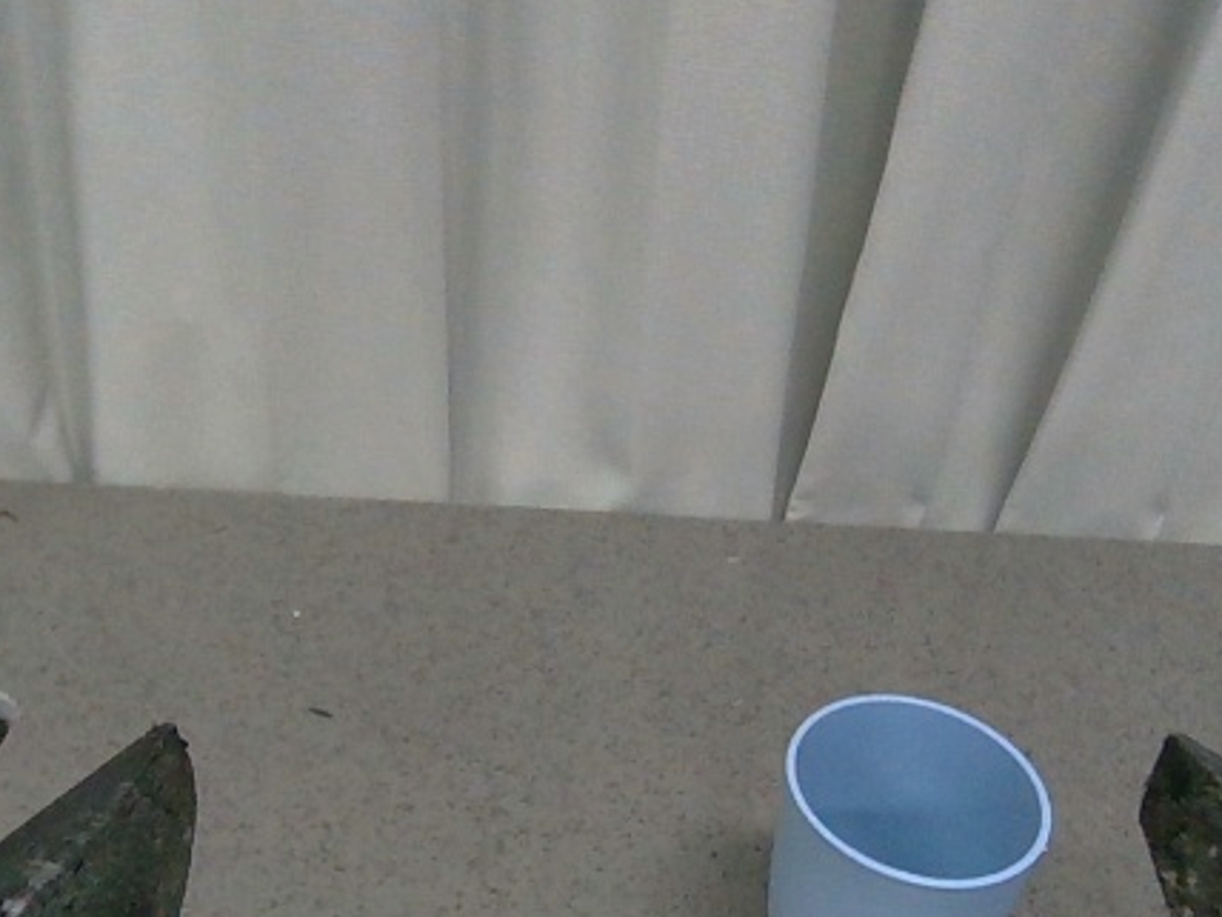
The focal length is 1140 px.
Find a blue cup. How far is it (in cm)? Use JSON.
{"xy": [915, 815], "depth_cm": 39.4}
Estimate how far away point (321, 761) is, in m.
0.49
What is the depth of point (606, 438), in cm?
64.3
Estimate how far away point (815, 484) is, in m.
0.65
